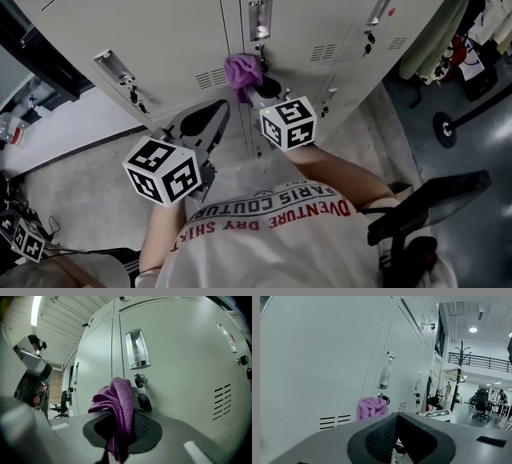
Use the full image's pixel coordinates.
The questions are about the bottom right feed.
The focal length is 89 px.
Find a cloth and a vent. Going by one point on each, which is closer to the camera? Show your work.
Cloth: pixel (371, 408), depth ≈ 18.3 cm
Vent: pixel (334, 422), depth ≈ 14.0 cm
Depths: 14.0 < 18.3
Closer to the camera: vent
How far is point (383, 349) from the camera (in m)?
0.226
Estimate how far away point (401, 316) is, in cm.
26.5
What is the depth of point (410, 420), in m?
0.086
